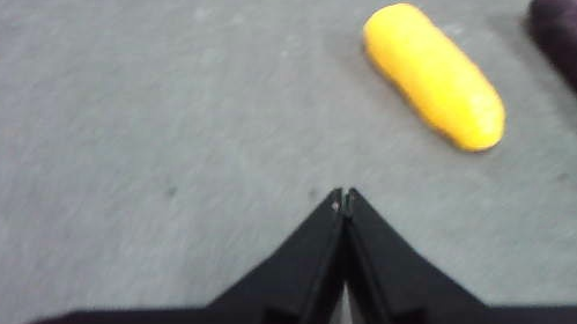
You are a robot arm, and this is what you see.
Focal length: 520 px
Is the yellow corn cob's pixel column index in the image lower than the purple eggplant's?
yes
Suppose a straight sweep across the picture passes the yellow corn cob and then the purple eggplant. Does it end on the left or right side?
right
